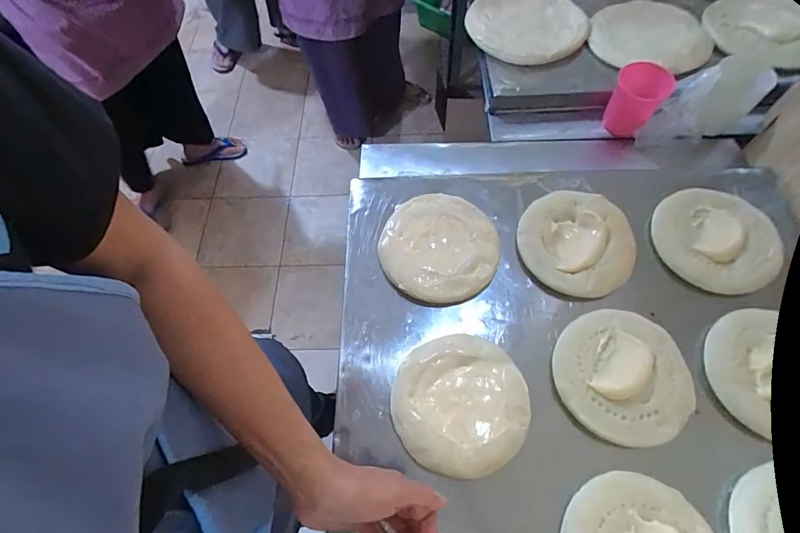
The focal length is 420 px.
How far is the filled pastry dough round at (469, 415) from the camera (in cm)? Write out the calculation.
Edge pixels: (460, 334), (460, 479)
Real span ≈ 16.0 cm
Span in pixels = 479 − 334 = 145 px
Distance from the camera = focal length × real span ÷ span in pixels = 420 × 16.0 ÷ 145 = 46.3 cm
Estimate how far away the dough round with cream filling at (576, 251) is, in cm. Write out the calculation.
Edge pixels: (516, 245), (636, 245)
Real span ≈ 15.4 cm
Span in pixels = 636 − 516 = 120 px
Distance from the camera = focal length × real span ÷ span in pixels = 420 × 15.4 ÷ 120 = 53.9 cm
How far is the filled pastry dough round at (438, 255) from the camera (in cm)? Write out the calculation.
Edge pixels: (376, 248), (500, 248)
Real span ≈ 16.0 cm
Span in pixels = 500 − 376 = 124 px
Distance from the camera = focal length × real span ÷ span in pixels = 420 × 16.0 ÷ 124 = 54.2 cm
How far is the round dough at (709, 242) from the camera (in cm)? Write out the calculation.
Edge pixels: (651, 241), (783, 242)
Real span ≈ 16.7 cm
Span in pixels = √((783 − 651)² + (242 − 241)²) = 132 px
Distance from the camera = focal length × real span ÷ span in pixels = 420 × 16.7 ÷ 132 = 53.1 cm
